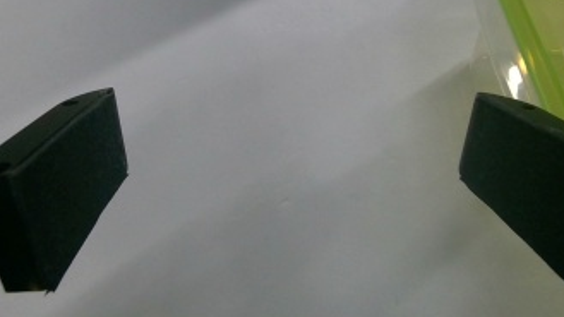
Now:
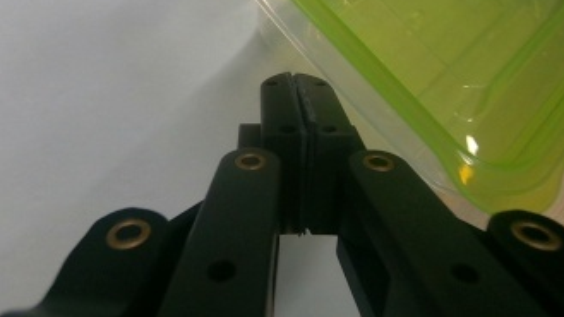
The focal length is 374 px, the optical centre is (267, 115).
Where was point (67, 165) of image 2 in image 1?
[410, 137]
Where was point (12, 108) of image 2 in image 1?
[364, 88]
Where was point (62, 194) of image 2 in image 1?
[408, 158]
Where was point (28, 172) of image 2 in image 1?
[380, 136]
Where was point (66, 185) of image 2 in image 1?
[410, 152]
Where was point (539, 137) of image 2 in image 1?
out of view
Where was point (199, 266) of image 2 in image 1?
on the gripper
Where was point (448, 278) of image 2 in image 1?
on the gripper
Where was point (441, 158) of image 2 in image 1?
out of view
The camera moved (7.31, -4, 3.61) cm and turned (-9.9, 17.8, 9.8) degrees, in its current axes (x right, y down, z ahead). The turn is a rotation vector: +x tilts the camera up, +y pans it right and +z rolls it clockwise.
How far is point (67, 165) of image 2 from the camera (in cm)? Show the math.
Same point in image 1: (410, 137)
Lens distortion: small
Corrected for the turn = (410, 137) rotated by (9.9, -17.8, -9.8) degrees = (285, 59)
Parallax in x = 285 − 67 = 218 px
Pixels from centre = 285 − 267 = 18 px
Depth = (focal length × move right − pixels from centre × move ahead) ÷ parallax = (374 × 7.31 − 18 × 3.61) ÷ 218 = (2733.94 − 64.98) ÷ 218 = 2668.96 ÷ 218 = 12.2 cm
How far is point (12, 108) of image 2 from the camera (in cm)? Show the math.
Same point in image 1: (364, 88)
Lens distortion: small
Corrected for the turn = (364, 88) rotated by (9.9, -17.8, -9.8) degrees = (235, 17)
Parallax in x = 235 − 12 = 223 px
Pixels from centre = 235 − 267 = -32 px
Depth = (focal length × move right − pixels from centre × move ahead) ÷ parallax = (374 × 7.31 − (-32) × 3.61) ÷ 223 = (2733.94 − (-115.52)) ÷ 223 = 2849.46 ÷ 223 = 12.8 cm
